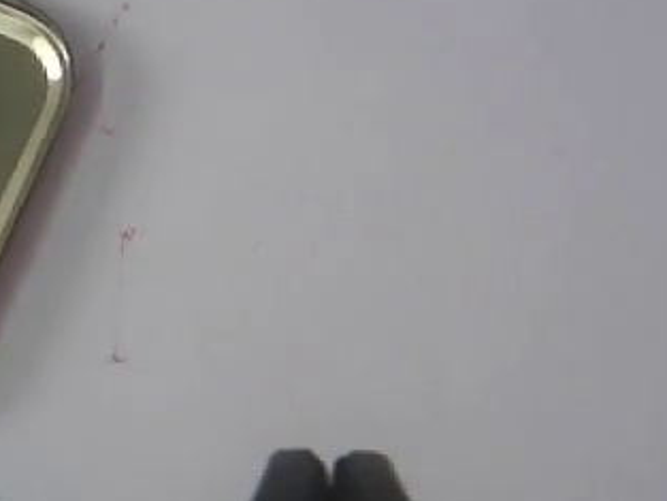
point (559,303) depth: 32.3 cm
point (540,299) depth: 32.3 cm
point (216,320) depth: 32.1 cm
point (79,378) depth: 31.7 cm
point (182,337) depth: 32.0 cm
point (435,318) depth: 32.1 cm
